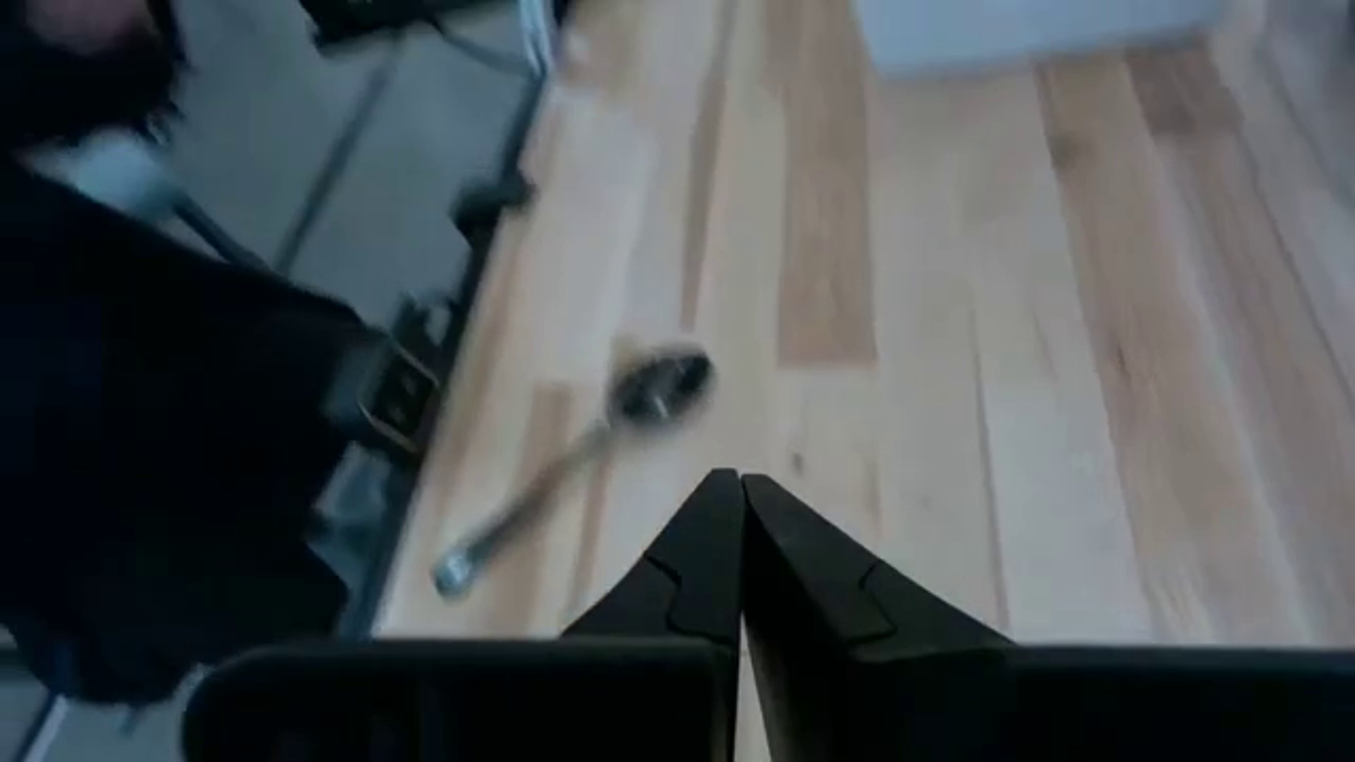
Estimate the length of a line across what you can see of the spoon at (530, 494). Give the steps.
Physical size ≈ 16.5 cm
Opposite edges: (433, 572), (704, 355)
Size in pixels = √((704 - 433)² + (572 - 355)²) = 347 px
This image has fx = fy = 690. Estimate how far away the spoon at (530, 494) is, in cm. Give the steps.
Depth = focal length · physical size / size in pixels = 690 · 16.5 / 347 = 32.8 cm
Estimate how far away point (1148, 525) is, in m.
0.245
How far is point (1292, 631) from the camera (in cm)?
21.7
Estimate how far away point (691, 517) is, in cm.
8.6
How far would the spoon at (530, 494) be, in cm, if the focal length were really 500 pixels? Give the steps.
Depth = focal length · physical size / size in pixels = 500 · 16.5 / 347 = 23.8 cm
